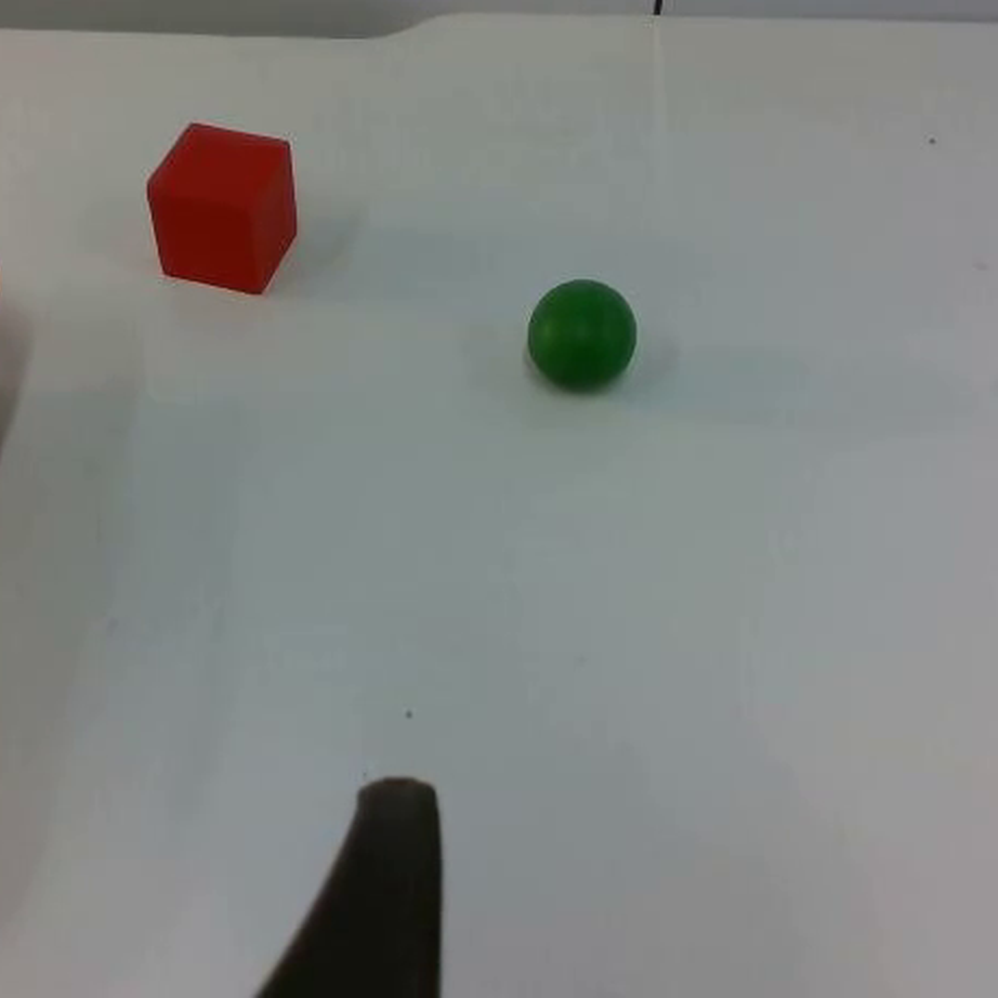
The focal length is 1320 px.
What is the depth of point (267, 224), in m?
0.565
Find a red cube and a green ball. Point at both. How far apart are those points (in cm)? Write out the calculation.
Red cube: at (224, 206), depth ≈ 54.8 cm
Green ball: at (583, 334), depth ≈ 51.3 cm
Difference across the image ≈ 15.5 cm
Depth difference = 54.8 - 51.3 = 3.5 cm
Total distance = sqrt(difference across the image^2 + depth difference^2) = sqrt(15.5^2 + 3.5^2) = 15.9 cm
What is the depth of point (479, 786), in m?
0.421
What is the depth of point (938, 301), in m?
0.566
